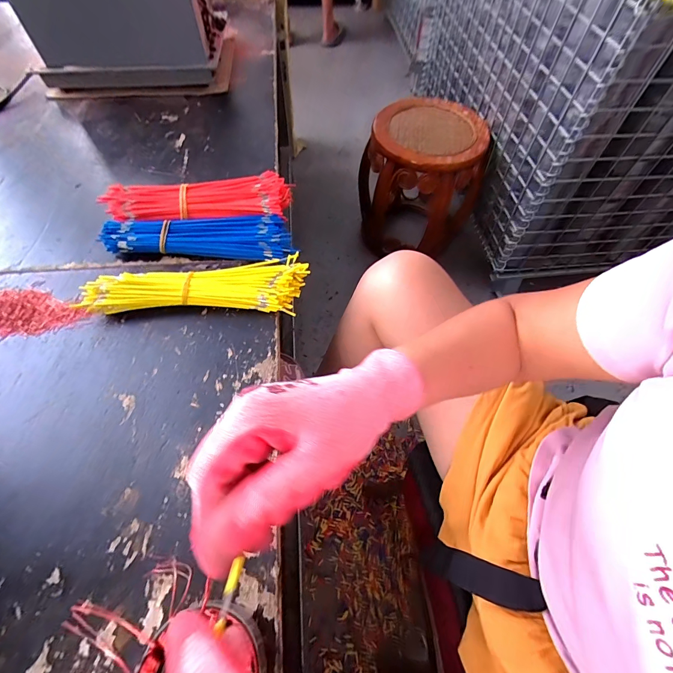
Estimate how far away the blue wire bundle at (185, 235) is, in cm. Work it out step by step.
Opposite edges: (98, 237), (291, 237)
Physical size: about 26.8 cm
Size in pixels = 291 - 98 = 193 px
Focal length: about 360 px
Depth = focal length * physical size / size in pixels = 360 * 26.8 / 193 = 50.0 cm
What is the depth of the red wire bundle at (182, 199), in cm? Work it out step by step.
Opposite edges: (97, 199), (291, 192)
Physical size: about 28.6 cm
Size in pixels = sqrt((291 - 97)^2 + (199 - 192)^2) = 194 px
Depth = focal length * physical size / size in pixels = 360 * 28.6 / 194 = 53.1 cm
